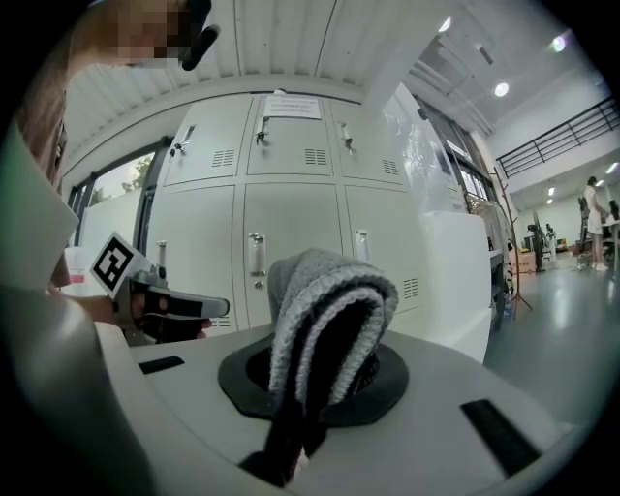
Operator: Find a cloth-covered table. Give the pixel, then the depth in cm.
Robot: Not in view
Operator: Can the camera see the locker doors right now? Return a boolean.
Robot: True
